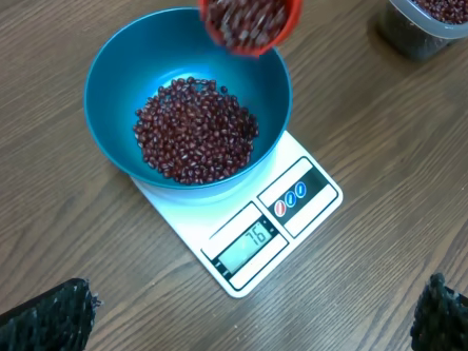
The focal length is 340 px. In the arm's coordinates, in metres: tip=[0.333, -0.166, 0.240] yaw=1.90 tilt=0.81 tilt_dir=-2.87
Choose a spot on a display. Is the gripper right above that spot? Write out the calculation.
Display: pixel (253, 239)
Spot straight below the gripper: (241, 301)
Offset right in the image: about 0.009 m
Offset up in the image: about 0.055 m
Image right, in the arm's axes = (cos(yaw), sin(yaw)) = (cos(1.90), sin(1.90)) = (-0.323, 0.946)
Image up, in the arm's axes = (-sin(yaw), cos(yaw)) = (-0.946, -0.323)
Move = offset right * image right + offset up * image up = 0.009 * (-0.323, 0.946) + 0.055 * (-0.946, -0.323) = (-0.055, -0.009) m
Target = tip + move = (0.333, -0.166) + (-0.055, -0.009) = (0.278, -0.175) m
Length of the move = sqrt((-0.055)^2 + (-0.009)^2) = 0.056 m
Lined up (within 0.02 m)? 0.056 >= 0.02, so no
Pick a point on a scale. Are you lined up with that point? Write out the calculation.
Scale: pixel (241, 220)
Spot straight below the gripper: (241, 301)
Offset right in the image: about -0.003 m
Offset up in the image: about 0.073 m
Image right, in the arm's axes = (cos(yaw), sin(yaw)) = (cos(1.90), sin(1.90)) = (-0.323, 0.946)
Image up, in the arm's axes = (-sin(yaw), cos(yaw)) = (-0.946, -0.323)
Move = offset right * image right + offset up * image up = -0.003 * (-0.323, 0.946) + 0.073 * (-0.946, -0.323) = (-0.068, -0.026) m
Target = tip + move = (0.333, -0.166) + (-0.068, -0.026) = (0.265, -0.192) m
Length of the move = sqrt((-0.068)^2 + (-0.026)^2) = 0.073 m
Lined up (within 0.02 m)? 0.073 >= 0.02, so no
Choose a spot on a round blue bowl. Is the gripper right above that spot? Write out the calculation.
Round blue bowl: pixel (161, 50)
Spot straight below the gripper: (241, 301)
Offset right in the image: about -0.084 m
Offset up in the image: about 0.223 m
Image right, in the arm's axes = (cos(yaw), sin(yaw)) = (cos(1.90), sin(1.90)) = (-0.323, 0.946)
Image up, in the arm's axes = (-sin(yaw), cos(yaw)) = (-0.946, -0.323)
Move = offset right * image right + offset up * image up = -0.084 * (-0.323, 0.946) + 0.223 * (-0.946, -0.323) = (-0.184, -0.151) m
Target = tip + move = (0.333, -0.166) + (-0.184, -0.151) = (0.149, -0.317) m
Length of the move = sqrt((-0.184)^2 + (-0.151)^2) = 0.238 m
Lined up (within 0.02 m)? 0.238 >= 0.02, so no
